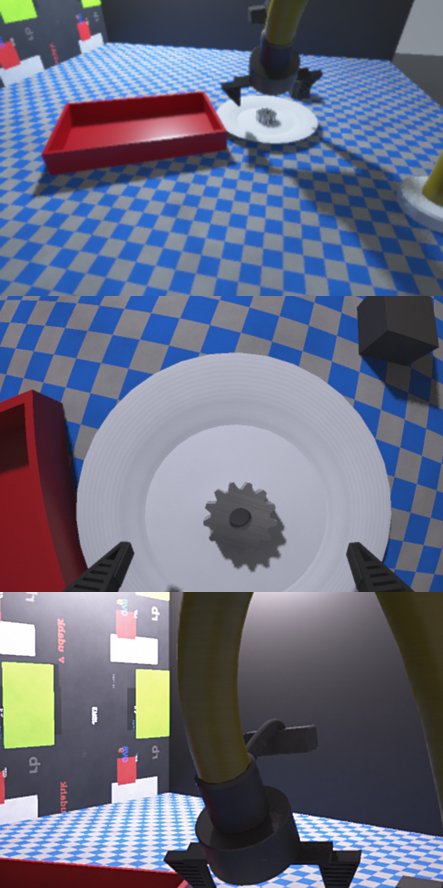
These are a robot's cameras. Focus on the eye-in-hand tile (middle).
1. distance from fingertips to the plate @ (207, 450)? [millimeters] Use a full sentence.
Distance from the claw tips to the plate @ (207, 450) is estimated at 71mm.
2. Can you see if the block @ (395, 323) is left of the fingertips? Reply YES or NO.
NO.
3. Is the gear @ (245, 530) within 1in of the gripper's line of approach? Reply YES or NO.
YES.
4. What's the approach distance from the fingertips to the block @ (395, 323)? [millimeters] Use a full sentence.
For the fingertips to be even with the block @ (395, 323), the arm must advance 83mm.
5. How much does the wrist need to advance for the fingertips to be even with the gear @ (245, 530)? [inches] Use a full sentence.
The approach depth from the fingertips to the gear @ (245, 530) is about 1.1in.
